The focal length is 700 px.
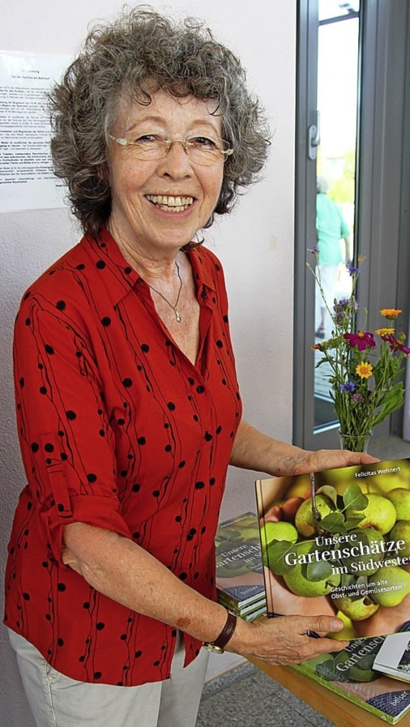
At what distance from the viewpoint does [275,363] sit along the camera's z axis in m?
2.07

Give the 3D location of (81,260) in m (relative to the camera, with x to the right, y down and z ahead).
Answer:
(-0.18, -0.15, 1.02)

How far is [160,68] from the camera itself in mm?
964

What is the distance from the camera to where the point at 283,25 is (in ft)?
6.10

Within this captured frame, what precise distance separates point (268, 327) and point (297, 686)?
1.06m

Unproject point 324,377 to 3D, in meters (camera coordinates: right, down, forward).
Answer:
(0.41, 0.05, 2.40)

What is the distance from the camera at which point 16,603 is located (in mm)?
1098

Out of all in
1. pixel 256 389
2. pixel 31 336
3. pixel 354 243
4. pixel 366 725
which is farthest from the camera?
pixel 354 243

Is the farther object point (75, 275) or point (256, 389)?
point (256, 389)

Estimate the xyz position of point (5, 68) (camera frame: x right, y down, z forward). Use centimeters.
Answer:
(-39, -57, 136)

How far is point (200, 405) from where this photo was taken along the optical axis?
1068 millimetres

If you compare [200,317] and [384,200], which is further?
[384,200]

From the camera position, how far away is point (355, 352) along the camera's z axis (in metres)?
1.71

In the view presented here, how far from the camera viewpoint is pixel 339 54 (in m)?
2.18

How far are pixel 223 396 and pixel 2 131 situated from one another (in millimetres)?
702

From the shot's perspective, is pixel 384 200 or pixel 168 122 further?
pixel 384 200

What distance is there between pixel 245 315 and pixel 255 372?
177 mm

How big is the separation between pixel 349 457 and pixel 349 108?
56.7 inches

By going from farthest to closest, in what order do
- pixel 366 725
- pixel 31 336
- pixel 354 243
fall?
pixel 354 243 → pixel 366 725 → pixel 31 336

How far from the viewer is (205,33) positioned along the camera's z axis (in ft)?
3.65

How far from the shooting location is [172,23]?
108 centimetres

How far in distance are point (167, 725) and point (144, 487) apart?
1.89ft

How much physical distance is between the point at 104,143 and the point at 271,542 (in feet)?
2.14
